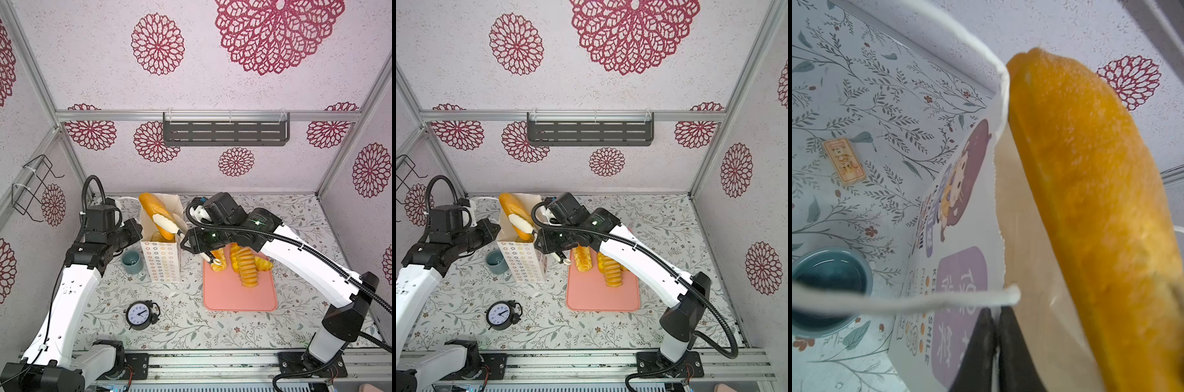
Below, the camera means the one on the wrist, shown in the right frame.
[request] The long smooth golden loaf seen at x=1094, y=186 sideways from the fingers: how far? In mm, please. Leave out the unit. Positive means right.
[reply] 43
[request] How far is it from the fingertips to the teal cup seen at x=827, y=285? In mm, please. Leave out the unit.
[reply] 263
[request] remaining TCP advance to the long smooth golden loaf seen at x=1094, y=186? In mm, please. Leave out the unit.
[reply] 24
